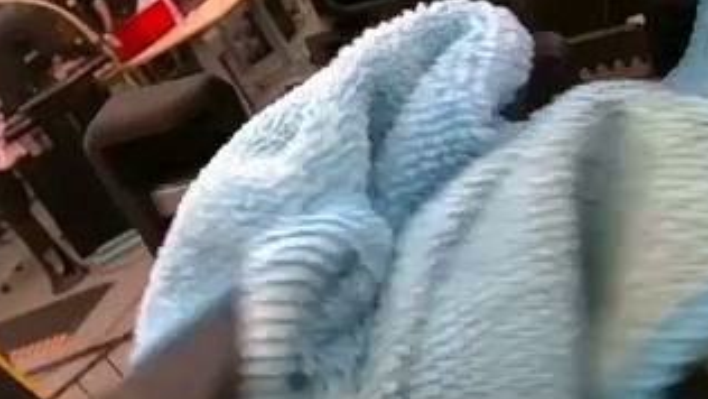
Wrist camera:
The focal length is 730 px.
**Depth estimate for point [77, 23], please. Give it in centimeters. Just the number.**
458.7

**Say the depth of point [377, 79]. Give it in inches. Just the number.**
3.9

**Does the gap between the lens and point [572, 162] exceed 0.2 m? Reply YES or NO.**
NO.

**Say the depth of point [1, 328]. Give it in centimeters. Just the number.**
435.6

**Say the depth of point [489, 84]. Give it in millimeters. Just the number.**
98

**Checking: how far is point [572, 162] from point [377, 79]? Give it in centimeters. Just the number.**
2.9

